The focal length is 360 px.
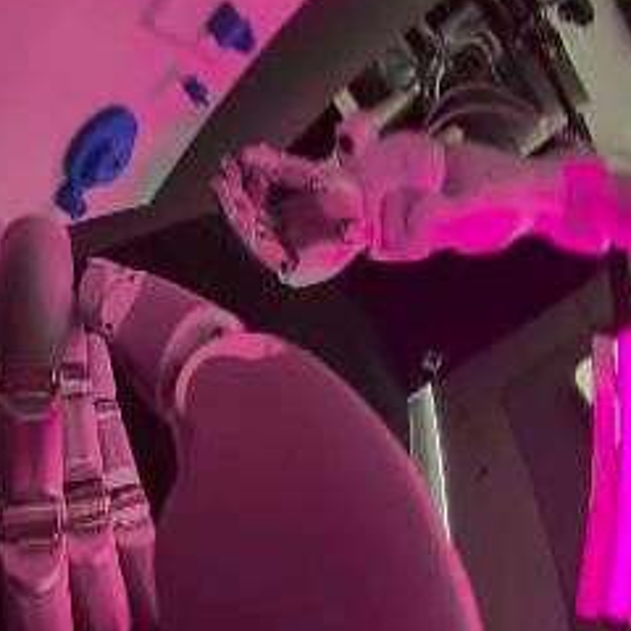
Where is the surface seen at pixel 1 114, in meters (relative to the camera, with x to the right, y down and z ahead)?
(-0.143, -0.095, 0.124)

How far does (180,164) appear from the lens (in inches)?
15.92

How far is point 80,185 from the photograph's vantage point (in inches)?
8.52

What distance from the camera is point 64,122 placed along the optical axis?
0.175m

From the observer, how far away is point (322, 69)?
0.520 m

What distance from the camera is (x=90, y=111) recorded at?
191 mm

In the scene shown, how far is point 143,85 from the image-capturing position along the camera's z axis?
0.220 meters

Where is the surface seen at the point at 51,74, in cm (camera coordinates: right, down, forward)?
(-12.4, -11.3, 14.1)

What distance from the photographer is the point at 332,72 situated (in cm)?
57.1

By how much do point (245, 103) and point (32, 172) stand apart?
0.287m

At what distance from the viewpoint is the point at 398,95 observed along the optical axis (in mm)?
1615

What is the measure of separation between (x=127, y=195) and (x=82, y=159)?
133mm

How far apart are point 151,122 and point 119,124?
0.183 feet

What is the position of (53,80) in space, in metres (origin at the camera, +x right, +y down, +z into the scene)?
(-0.125, -0.113, 0.145)

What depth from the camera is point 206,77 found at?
28.1 cm

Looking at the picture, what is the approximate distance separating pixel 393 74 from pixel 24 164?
5.957 feet
